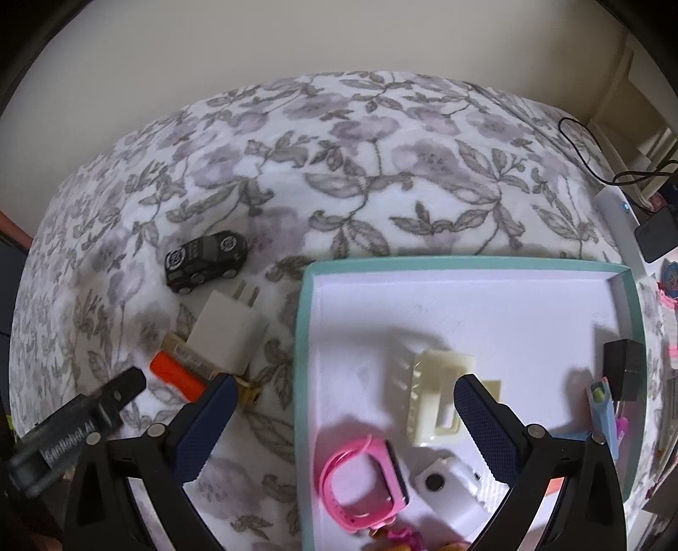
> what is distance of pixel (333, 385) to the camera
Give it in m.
Around 0.154 m
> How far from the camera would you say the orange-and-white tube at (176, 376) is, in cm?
Around 14.3 cm
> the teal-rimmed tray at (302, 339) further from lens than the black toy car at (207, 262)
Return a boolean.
False
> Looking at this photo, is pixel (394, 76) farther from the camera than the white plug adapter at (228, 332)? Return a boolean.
True
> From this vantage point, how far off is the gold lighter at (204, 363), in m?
Around 0.146 m
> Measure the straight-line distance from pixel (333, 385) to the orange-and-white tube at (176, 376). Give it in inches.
Around 4.2 in
